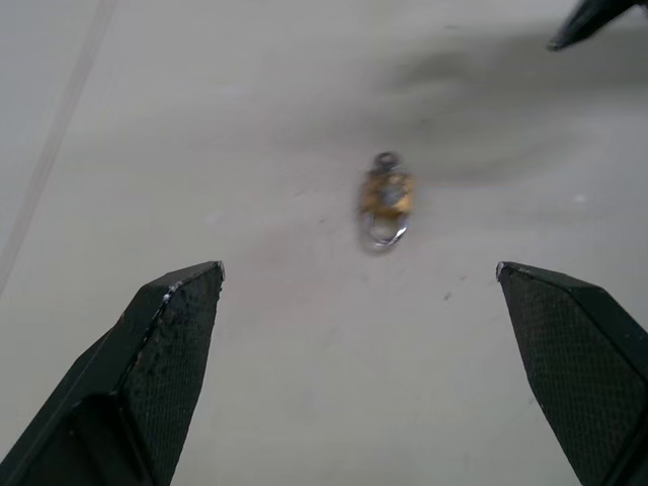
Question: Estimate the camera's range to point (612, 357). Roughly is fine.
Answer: approx. 6 centimeters

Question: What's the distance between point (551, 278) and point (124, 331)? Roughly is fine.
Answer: approx. 8 centimeters

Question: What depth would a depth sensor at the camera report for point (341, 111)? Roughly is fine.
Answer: approx. 22 centimeters

